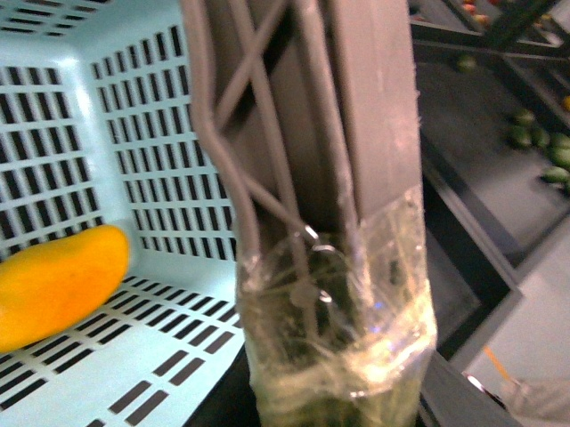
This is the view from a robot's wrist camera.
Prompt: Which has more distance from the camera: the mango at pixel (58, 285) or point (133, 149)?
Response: It would be point (133, 149).

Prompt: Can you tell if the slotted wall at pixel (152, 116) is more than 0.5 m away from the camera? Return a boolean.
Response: False

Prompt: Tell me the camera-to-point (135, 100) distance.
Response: The camera is 0.278 m from point (135, 100).

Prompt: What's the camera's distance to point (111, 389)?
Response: Looks like 0.211 m.

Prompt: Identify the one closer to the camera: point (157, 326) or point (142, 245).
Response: point (157, 326)

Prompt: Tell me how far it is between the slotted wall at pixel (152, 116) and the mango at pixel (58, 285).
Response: Somewhere around 0.141 m.

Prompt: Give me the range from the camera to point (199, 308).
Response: That's 0.272 m.

